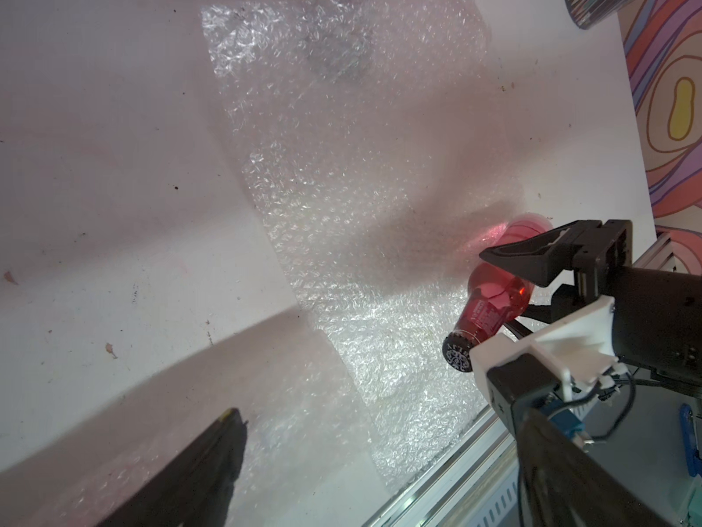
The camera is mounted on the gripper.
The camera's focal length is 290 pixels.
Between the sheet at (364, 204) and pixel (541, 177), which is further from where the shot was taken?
Pixel (541, 177)
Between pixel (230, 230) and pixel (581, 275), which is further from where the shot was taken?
Pixel (230, 230)
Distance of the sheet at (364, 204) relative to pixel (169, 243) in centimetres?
Around 15.4 cm
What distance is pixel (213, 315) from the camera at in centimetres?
Around 22.7 cm
